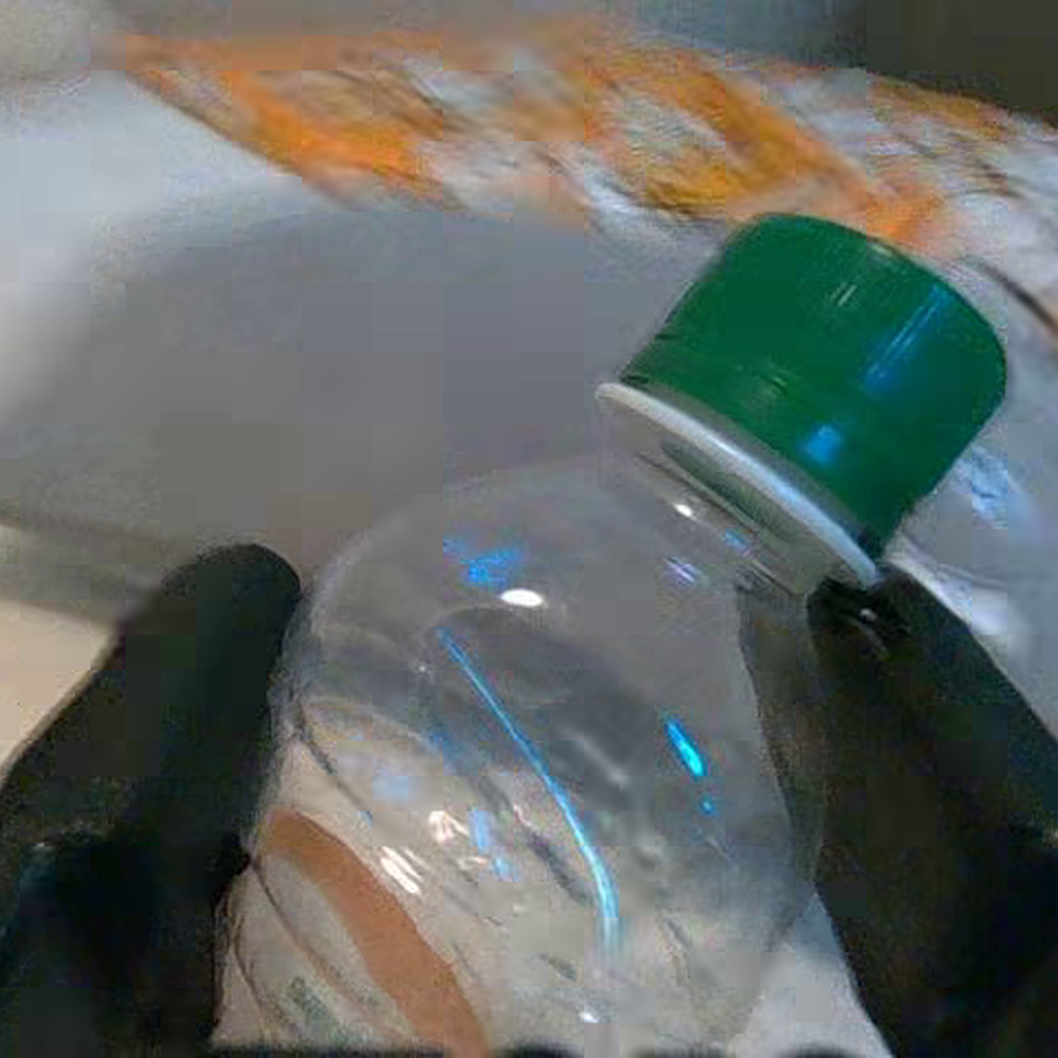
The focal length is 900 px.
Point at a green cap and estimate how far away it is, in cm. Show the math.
Location: (829, 366)
Edges: (703, 275), (959, 455)
Span in the image = sqrt((959 - 703)^2 + (455 - 275)^2) = 313 px
Actual span: about 2.8 cm
Depth = focal length * actual span / span in the image = 900 * 2.8 / 313 = 8.1 cm
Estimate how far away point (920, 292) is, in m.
0.076
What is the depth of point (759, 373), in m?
0.076
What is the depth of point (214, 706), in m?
0.073
